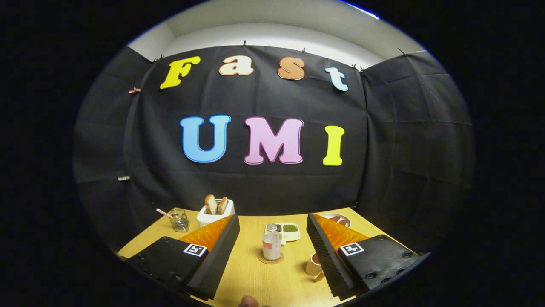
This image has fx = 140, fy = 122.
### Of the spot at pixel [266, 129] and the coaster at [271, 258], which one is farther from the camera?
spot at pixel [266, 129]

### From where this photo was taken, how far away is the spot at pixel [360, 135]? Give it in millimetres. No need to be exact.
960

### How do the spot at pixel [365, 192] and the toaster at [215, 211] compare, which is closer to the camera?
toaster at [215, 211]

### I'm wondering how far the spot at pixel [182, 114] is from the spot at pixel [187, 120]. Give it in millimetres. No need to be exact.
60

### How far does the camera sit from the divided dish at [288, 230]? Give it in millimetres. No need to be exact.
555

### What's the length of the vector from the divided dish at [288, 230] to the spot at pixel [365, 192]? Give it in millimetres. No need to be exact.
799

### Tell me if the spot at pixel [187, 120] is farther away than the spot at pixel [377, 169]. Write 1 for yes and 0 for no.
0

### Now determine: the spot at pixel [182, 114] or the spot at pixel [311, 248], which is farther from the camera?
spot at pixel [182, 114]

